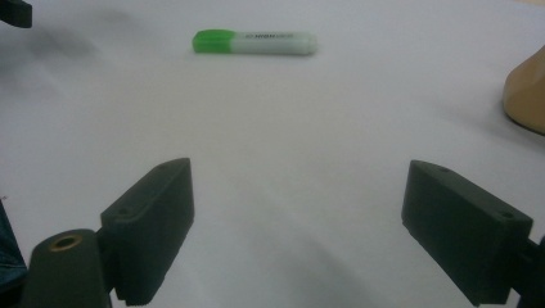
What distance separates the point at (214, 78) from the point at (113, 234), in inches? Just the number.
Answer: 8.1
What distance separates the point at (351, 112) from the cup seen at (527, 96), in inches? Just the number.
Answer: 4.3
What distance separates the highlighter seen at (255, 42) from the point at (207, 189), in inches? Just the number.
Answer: 6.3
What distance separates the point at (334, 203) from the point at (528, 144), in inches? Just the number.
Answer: 5.6
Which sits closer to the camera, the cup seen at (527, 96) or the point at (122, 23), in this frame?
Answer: cup seen at (527, 96)
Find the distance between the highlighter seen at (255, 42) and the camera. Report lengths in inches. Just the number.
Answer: 10.5
